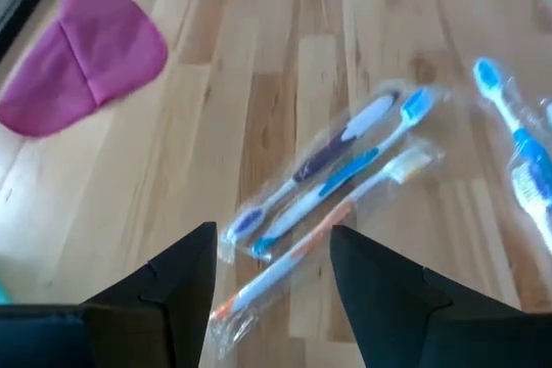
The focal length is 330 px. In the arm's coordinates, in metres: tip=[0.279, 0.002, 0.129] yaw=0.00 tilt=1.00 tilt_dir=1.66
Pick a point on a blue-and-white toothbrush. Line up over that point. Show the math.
Blue-and-white toothbrush: at (541, 184)
Going straight down, the gripper lands at: (290, 331)
Gap right in the picture: about 0.168 m
Gap up in the picture: about 0.075 m
Picture right, in the arm's axes = (cos(yaw), sin(yaw)) = (cos(0.00), sin(0.00)) = (1.000, 0.000)
Picture up, in the arm's axes = (-sin(yaw), cos(yaw)) = (0.000, 1.000)
Move = gap right * picture right + gap up * picture up = 0.168 * (1.000, 0.000) + 0.075 * (0.000, 1.000) = (0.168, 0.075) m
Target = tip + move = (0.279, 0.002) + (0.168, 0.075) = (0.447, 0.077) m
Distance to move = sqrt(0.168^2 + 0.075^2) = 0.184 m
Lined up before moving (within 0.02 m)? 0.184 >= 0.02, so no
